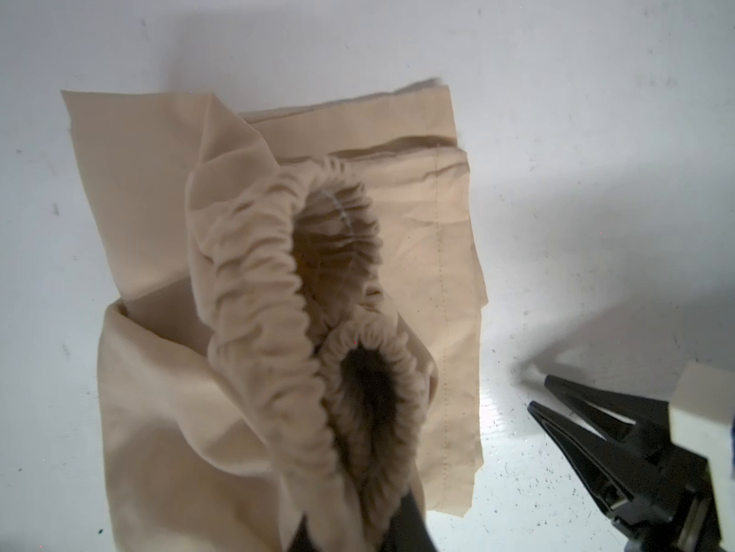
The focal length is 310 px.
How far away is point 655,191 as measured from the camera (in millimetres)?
273

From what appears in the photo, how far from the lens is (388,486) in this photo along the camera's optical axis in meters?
0.068

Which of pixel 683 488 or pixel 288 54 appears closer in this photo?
pixel 683 488

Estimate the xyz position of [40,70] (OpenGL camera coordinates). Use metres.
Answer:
(-0.252, 0.148, -0.227)

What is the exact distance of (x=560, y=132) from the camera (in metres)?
0.262

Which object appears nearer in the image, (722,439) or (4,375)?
(722,439)

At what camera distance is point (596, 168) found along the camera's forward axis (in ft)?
0.877

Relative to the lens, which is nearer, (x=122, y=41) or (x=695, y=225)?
(x=122, y=41)

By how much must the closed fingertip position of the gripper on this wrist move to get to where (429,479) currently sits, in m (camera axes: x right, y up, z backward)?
(0.056, -0.113, -0.176)

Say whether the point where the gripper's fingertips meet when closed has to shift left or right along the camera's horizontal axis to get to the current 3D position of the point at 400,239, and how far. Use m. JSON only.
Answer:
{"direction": "right", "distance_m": 0.030}

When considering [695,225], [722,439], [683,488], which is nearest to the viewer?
[722,439]

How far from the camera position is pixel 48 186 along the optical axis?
23.4 centimetres

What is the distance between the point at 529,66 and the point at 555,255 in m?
0.148

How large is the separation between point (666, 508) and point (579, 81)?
0.933 ft

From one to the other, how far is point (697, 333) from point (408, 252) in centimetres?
27.4

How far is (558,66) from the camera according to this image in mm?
257

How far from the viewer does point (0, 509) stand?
0.254m

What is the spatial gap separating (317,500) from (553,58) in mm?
328

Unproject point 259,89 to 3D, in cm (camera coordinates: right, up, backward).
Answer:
(-8.6, 13.9, -24.1)

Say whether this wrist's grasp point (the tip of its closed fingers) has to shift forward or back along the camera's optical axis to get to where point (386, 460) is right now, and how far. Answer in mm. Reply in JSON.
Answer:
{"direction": "back", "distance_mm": 23}

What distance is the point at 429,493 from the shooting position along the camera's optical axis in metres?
0.272

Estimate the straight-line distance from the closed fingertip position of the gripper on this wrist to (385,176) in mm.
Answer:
189

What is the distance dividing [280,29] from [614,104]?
0.281 meters

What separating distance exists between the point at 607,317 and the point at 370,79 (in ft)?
0.913

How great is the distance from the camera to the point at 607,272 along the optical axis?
0.907ft

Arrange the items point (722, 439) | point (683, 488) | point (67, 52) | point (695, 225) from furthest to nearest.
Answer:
point (695, 225)
point (67, 52)
point (683, 488)
point (722, 439)

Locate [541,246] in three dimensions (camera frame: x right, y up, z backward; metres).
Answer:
(0.148, 0.024, -0.269)
